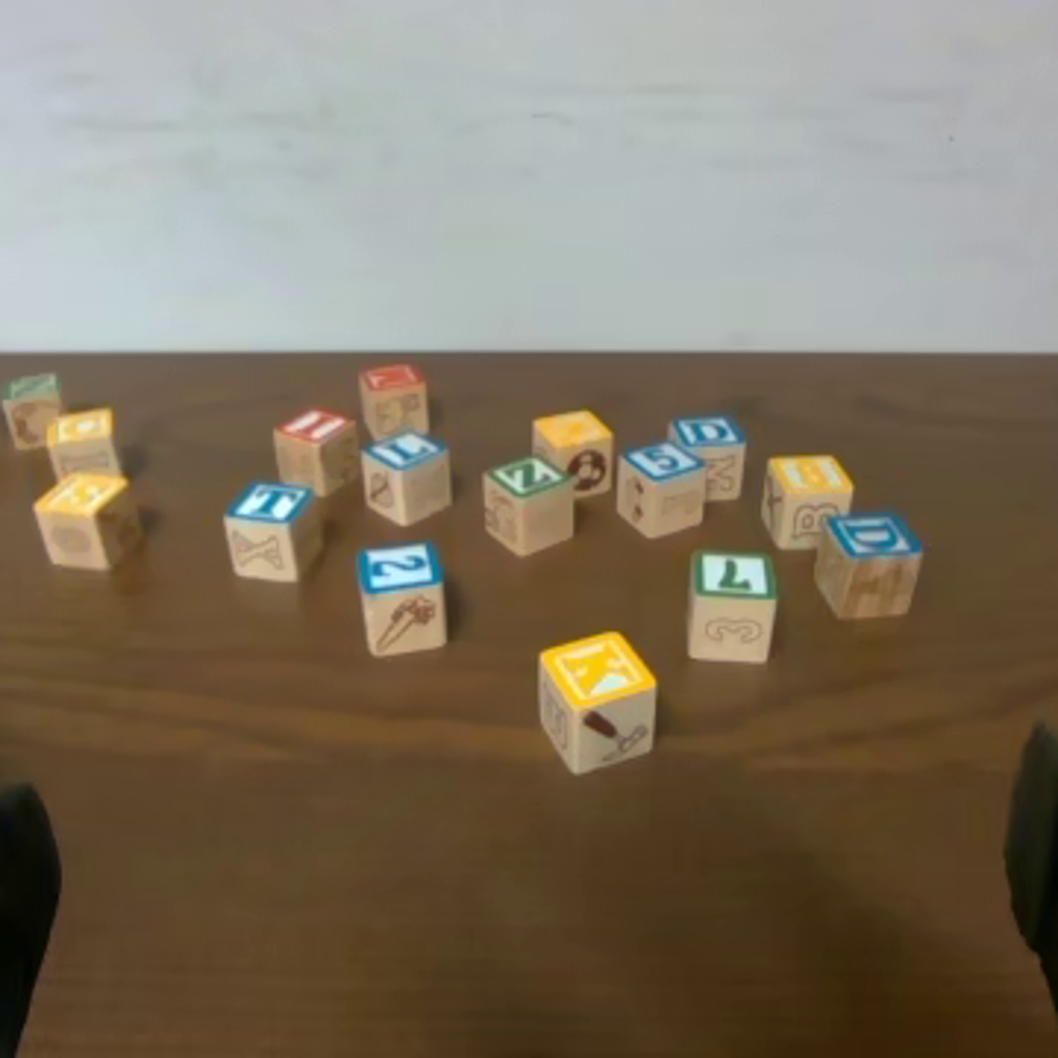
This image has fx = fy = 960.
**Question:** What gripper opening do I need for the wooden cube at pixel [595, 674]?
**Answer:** 1.6 in

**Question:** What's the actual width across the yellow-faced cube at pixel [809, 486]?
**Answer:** 1.5 in

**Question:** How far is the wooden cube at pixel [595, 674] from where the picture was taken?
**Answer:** 12.2 in

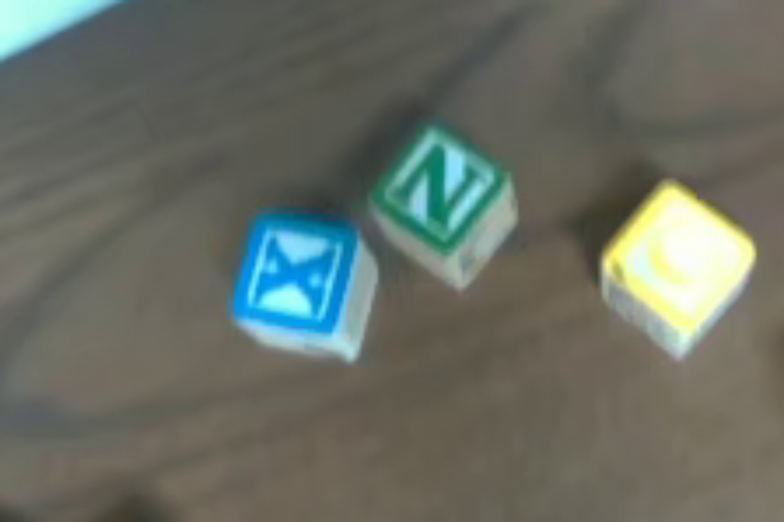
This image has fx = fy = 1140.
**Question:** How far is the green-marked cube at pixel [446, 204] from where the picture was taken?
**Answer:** 12.1 in

